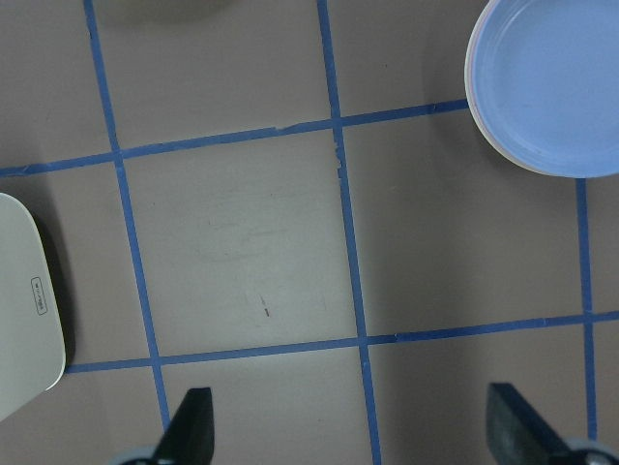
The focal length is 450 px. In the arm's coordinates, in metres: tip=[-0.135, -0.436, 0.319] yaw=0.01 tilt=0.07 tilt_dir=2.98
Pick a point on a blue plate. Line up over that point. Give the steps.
Blue plate: pixel (543, 60)
Going straight down, the gripper lands at: (345, 256)
Offset right in the image ≈ 0.195 m
Offset up in the image ≈ 0.192 m
Image right, in the arm's axes = (cos(yaw), sin(yaw)) = (cos(0.01), sin(0.01)) = (1.000, 0.010)
Image up, in the arm's axes = (-sin(yaw), cos(yaw)) = (-0.010, 1.000)
Move = offset right × image right + offset up × image up = 0.195 × (1.000, 0.010) + 0.192 × (-0.010, 1.000) = (0.193, 0.194) m
Goal = tip + move = (-0.135, -0.436) + (0.193, 0.194) = (0.058, -0.242) m
Length of the move = √(0.193² + 0.194²) = 0.274 m
Already lined up (within 0.02 m)? 0.274 ≥ 0.02, so no
